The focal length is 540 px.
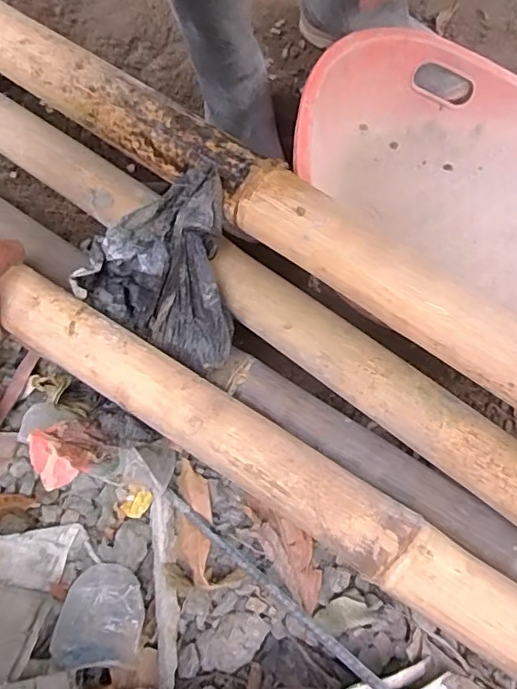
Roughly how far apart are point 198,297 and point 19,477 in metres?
0.28

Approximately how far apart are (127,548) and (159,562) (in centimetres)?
3.5

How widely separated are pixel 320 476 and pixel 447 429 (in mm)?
119

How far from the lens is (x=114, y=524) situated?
0.54 m

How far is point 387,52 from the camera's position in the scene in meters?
0.68

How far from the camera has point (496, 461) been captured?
457 millimetres

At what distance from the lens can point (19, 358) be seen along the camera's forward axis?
61.9 centimetres

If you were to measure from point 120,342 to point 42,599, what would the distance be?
269 mm

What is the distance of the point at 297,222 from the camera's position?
0.45 metres

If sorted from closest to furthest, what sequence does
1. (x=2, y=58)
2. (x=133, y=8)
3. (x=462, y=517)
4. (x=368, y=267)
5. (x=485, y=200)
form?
(x=368, y=267) < (x=462, y=517) < (x=2, y=58) < (x=485, y=200) < (x=133, y=8)

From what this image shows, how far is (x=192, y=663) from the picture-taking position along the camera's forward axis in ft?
1.66

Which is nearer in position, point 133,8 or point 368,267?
point 368,267

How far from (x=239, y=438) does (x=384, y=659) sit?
268mm

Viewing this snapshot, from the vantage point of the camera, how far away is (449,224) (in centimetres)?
69.7

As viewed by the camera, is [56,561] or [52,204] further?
[52,204]

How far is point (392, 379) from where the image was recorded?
1.582 feet

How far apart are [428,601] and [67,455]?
329 millimetres

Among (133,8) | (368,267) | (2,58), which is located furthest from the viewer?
(133,8)

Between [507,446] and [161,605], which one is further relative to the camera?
[161,605]

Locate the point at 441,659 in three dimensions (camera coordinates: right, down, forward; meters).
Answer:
(0.174, 0.300, 0.510)

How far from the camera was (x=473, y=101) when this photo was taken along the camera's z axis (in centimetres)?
73.5

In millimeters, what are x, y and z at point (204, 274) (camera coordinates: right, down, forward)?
(-50, -65, 500)

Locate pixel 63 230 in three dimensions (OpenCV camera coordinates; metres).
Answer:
(-0.259, -0.152, 0.713)
